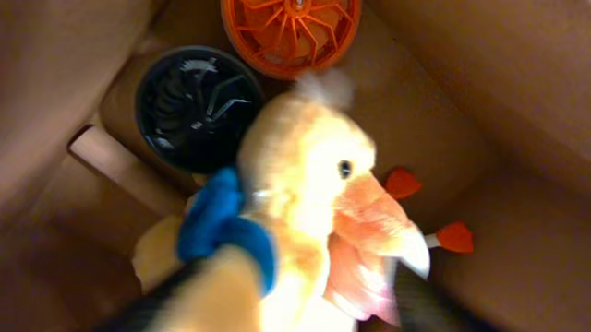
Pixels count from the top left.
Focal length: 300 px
Please give the three-axis offset from the jaws to the orange spoked wheel toy.
A: 0.1 centimetres to the left; 6.7 centimetres down; 5.6 centimetres forward
B: 0.1 centimetres to the left; 6.7 centimetres up; 5.6 centimetres forward
B
